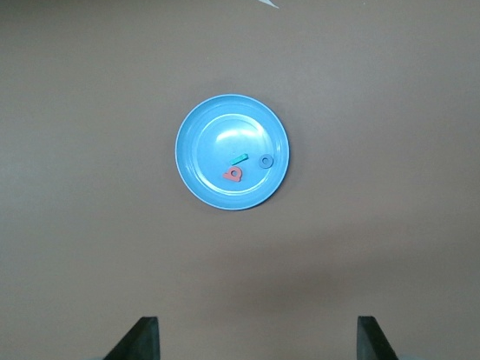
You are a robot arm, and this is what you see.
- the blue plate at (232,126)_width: 198 millimetres.
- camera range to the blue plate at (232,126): 594 millimetres.
